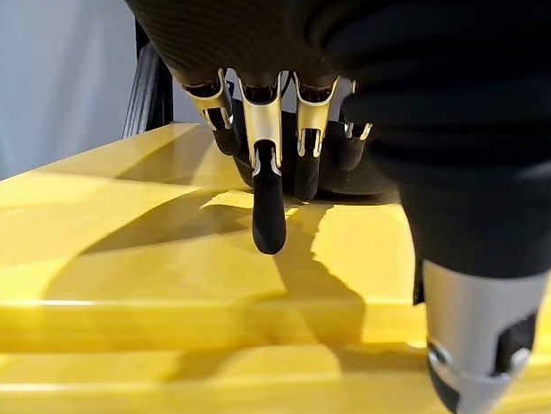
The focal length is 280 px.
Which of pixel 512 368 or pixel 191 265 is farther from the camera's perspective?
pixel 191 265

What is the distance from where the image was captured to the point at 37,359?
81 millimetres

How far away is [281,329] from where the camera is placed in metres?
0.089

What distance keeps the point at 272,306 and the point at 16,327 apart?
7.6 centimetres

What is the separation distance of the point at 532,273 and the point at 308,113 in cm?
10.5

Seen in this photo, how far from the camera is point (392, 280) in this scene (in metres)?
0.105

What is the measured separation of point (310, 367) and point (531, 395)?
0.070 m

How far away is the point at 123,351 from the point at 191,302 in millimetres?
25

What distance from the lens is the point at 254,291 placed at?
0.308 ft

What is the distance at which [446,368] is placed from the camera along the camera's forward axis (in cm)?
6.6

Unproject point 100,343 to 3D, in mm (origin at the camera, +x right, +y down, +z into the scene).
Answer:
(-53, 42, 85)

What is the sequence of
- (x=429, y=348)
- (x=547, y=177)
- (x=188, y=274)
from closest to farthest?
1. (x=547, y=177)
2. (x=429, y=348)
3. (x=188, y=274)

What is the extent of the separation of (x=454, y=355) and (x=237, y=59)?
3.72 inches

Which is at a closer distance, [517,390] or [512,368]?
[512,368]

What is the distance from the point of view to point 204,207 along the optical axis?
0.160 meters

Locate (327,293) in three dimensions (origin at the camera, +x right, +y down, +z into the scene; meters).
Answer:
(0.018, 0.030, 0.095)

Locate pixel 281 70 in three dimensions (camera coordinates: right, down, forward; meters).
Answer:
(0.002, -0.041, 0.087)

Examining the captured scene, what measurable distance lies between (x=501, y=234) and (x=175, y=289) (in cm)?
8.7

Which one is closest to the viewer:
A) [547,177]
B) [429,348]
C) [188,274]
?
[547,177]

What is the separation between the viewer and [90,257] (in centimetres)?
10.5

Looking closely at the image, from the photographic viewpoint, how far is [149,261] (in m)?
0.106

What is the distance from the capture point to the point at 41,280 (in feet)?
0.296

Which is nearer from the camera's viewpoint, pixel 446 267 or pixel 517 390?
pixel 446 267
